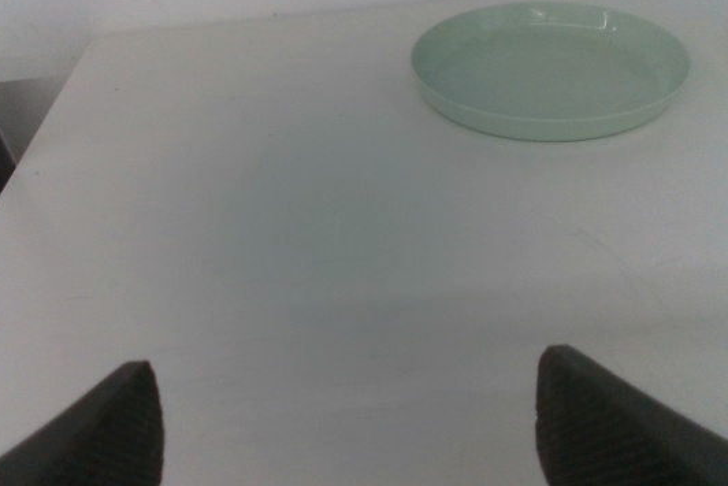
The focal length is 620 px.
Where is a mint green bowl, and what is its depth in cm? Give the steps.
Location: (550, 73)
Edges: (415, 71), (687, 71)
Size in pixels = 687 - 415 = 272 px
Physical size ≈ 17.9 cm
Depth = focal length × physical size / size in pixels = 620 × 17.9 / 272 = 40.8 cm
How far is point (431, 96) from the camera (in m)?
0.416
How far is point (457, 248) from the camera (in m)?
0.314
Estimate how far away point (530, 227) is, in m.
0.321
